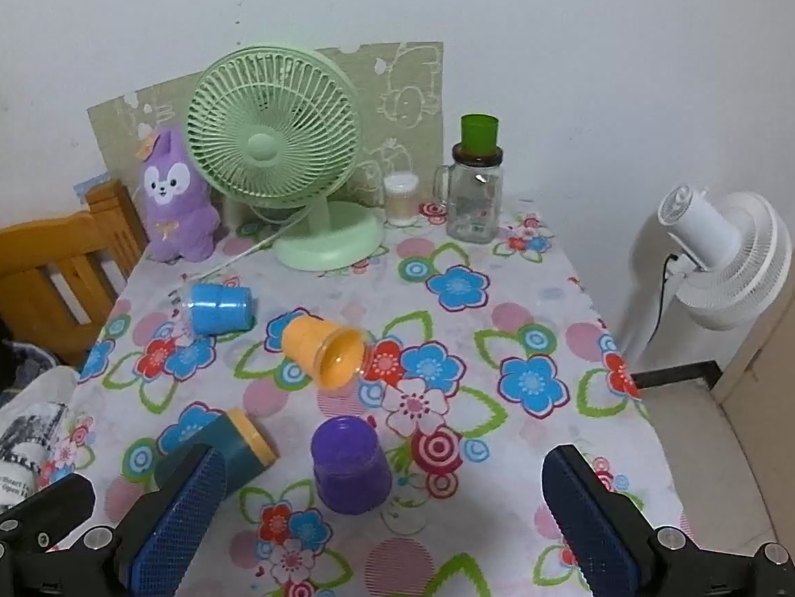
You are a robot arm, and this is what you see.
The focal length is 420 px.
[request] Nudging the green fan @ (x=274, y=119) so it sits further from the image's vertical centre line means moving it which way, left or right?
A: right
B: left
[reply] B
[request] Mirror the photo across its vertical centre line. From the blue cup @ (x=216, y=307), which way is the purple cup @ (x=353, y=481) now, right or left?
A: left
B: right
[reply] A
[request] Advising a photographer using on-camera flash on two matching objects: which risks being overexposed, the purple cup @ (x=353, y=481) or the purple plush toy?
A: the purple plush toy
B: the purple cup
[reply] B
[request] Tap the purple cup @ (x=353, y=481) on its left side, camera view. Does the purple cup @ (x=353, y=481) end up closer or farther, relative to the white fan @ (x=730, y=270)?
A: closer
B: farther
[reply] A
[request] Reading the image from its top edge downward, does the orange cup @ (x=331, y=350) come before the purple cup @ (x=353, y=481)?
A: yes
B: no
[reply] A
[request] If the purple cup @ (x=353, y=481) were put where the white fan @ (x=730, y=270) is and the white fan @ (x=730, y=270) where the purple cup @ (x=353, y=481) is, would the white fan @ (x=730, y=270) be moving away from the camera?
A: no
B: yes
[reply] A
